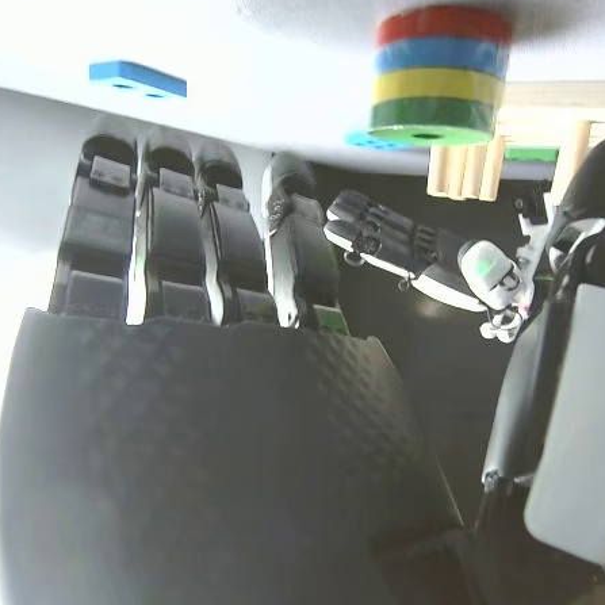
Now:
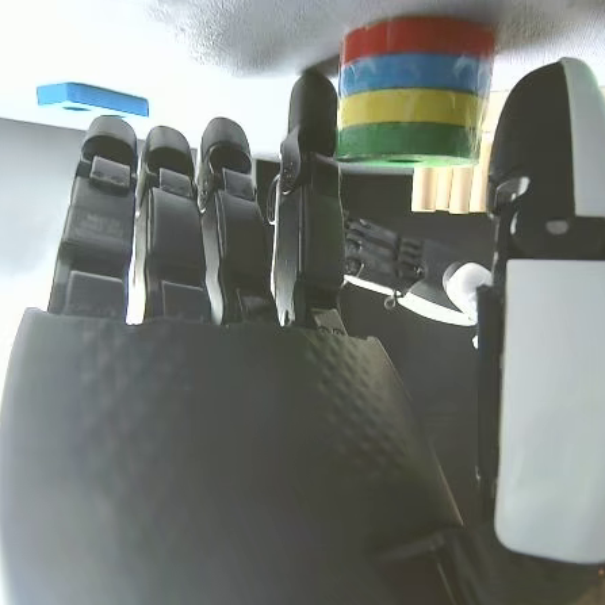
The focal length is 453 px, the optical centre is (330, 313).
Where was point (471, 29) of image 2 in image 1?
[493, 18]
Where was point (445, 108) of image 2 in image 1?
[468, 86]
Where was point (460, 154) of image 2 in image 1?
[480, 128]
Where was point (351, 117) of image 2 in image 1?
[384, 93]
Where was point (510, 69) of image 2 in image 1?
[525, 58]
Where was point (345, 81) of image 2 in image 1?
[380, 61]
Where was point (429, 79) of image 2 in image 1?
[455, 59]
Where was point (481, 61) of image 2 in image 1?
[500, 47]
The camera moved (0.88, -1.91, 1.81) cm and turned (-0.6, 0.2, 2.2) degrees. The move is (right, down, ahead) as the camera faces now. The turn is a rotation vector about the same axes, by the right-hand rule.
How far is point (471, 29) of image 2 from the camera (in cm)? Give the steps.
Match in image 1: (493, 18)
Lens distortion: too large to triangulate
Estimated depth ≈ 12.1 cm
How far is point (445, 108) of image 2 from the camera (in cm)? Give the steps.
Match in image 1: (468, 86)
Lens distortion: small
Corrected for the turn = (468, 86) rotated by (0.6, -0.2, -2.2) degrees = (458, 75)
Shift in y = 75 - 108 = -33 px
Pixels from centre = 75 - 313 = -238 px
Depth = (focal length * move down - pixels from centre * move ahead) / shift = (453 * (-1.91) - (-238) * 1.81) / (-33) = (-865.23 - (-430.78)) / (-33) = -434.45 / (-33) = 13.2 cm
